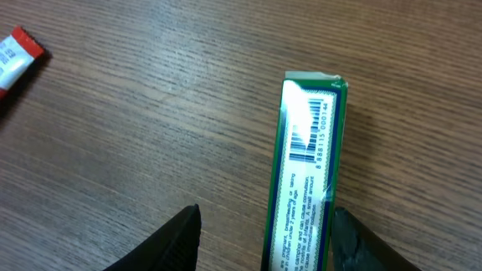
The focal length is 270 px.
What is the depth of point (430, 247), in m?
0.12
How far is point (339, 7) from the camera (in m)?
0.14
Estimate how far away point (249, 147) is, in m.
0.14
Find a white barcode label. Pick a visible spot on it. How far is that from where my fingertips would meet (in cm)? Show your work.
Where the fingertips would meet: at (264, 219), depth ≈ 9.5 cm
White barcode label: at (310, 104), depth ≈ 9.8 cm
Forward = object depth - fingertip depth = 9.8 - 9.5 = 0.3 cm
Right of the fingertips ≈ 1.6 cm
Down from the fingertips ≈ -4.0 cm
Total distance = sqrt(forward^2 + right^2 + down^2) = sqrt(0.3^2 + 1.6^2 + (-4.0)^2) = 4.3 cm
